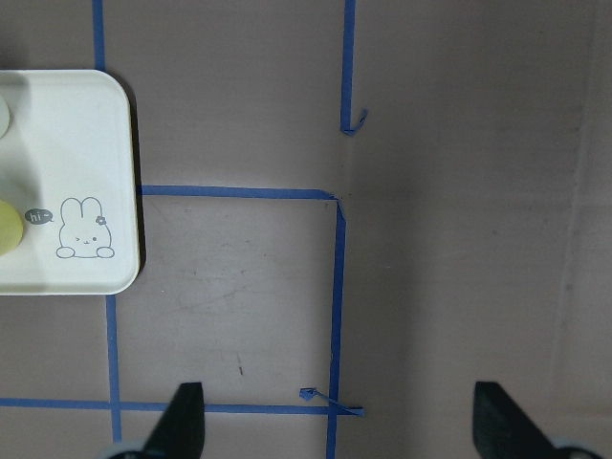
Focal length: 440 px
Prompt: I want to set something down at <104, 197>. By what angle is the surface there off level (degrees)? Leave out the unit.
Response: 1

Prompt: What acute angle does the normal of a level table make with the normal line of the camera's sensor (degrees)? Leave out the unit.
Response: 10

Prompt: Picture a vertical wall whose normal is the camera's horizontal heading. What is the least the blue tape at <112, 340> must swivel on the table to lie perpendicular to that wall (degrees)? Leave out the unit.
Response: 3

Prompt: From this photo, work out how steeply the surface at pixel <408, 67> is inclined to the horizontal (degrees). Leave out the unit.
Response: 0

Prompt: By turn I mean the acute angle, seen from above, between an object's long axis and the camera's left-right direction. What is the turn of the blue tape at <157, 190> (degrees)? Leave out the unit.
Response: 2

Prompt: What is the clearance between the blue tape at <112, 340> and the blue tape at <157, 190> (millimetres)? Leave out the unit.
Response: 114

